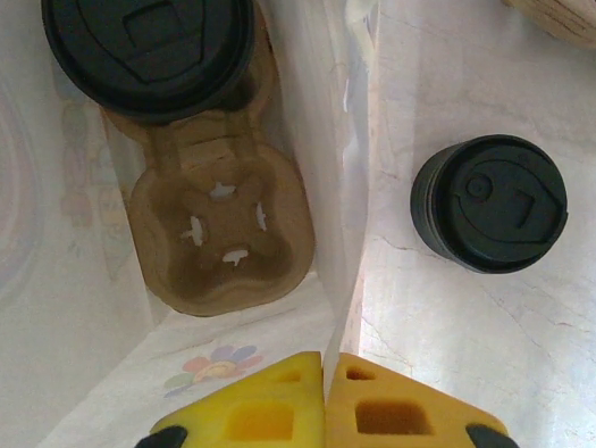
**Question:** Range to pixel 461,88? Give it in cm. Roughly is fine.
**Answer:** 33 centimeters

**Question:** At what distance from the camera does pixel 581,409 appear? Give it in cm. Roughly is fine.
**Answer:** 34 centimeters

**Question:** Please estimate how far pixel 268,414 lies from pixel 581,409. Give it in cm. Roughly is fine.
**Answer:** 37 centimeters

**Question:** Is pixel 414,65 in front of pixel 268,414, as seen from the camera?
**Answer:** no

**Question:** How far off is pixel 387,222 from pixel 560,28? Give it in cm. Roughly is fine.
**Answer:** 17 centimeters

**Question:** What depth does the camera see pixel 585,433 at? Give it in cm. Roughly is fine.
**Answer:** 34 centimeters

